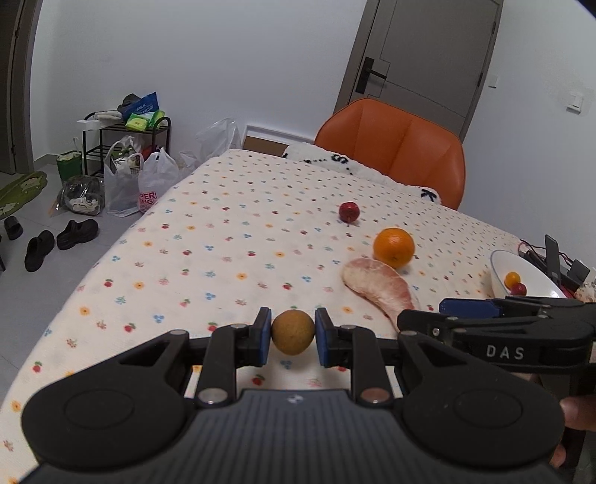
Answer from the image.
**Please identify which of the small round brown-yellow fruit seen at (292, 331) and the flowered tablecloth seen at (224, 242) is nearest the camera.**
small round brown-yellow fruit

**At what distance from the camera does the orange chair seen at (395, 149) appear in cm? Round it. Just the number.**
80

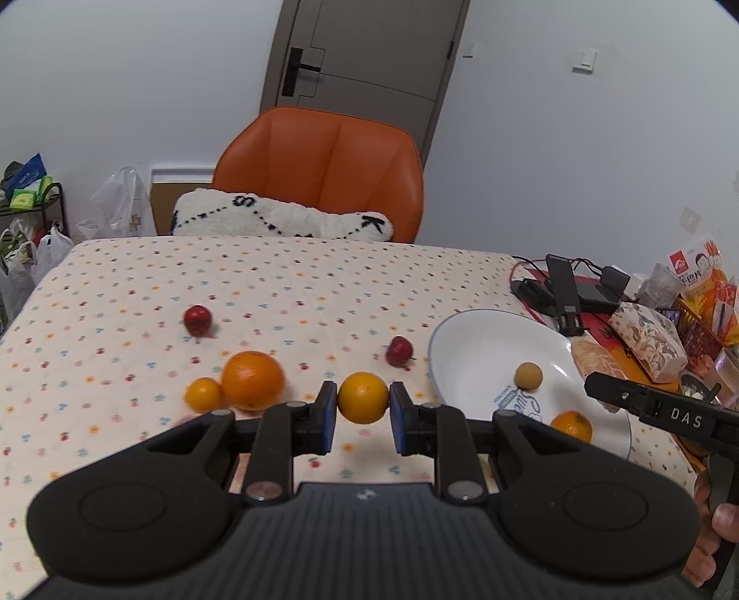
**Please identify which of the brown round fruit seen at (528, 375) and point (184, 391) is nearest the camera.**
point (184, 391)

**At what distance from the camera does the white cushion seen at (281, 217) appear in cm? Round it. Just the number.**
68

